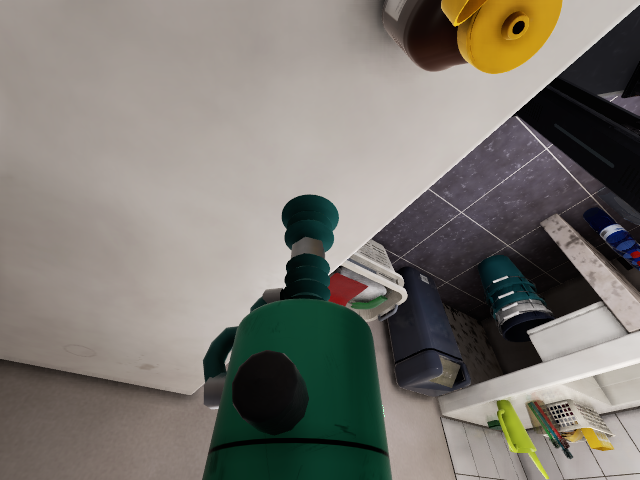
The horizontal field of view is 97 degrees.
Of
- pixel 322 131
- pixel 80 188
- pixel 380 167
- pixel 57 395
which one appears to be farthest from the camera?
pixel 57 395

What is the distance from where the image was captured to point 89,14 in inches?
9.98

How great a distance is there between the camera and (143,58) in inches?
10.91

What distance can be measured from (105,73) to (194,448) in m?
1.06

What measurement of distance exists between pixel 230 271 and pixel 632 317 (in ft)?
5.19

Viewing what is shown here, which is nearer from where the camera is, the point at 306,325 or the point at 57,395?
the point at 306,325

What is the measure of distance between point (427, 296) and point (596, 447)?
100.5cm

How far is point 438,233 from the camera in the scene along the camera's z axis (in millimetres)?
1678

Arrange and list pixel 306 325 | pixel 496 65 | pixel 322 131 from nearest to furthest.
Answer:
pixel 306 325, pixel 496 65, pixel 322 131

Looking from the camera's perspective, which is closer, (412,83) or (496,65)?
(496,65)

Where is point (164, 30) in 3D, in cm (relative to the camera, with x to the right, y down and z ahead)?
(-14.3, -19.2, 26.1)

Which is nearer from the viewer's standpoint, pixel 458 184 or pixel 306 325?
pixel 306 325

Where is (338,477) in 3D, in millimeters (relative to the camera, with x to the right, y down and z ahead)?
(3, 40, 48)

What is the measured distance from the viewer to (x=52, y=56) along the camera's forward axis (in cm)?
27.6

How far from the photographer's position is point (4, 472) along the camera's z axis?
2.225ft

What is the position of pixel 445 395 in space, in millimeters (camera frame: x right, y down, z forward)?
(729, 903, 1657)

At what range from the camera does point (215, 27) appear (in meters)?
0.26

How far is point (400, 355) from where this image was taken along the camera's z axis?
62.89 inches

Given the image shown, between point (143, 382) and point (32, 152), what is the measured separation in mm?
805

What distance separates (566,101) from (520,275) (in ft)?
4.07

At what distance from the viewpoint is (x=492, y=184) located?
4.720 feet

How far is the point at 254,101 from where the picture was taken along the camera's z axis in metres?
0.30

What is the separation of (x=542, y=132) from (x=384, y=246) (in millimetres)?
1044
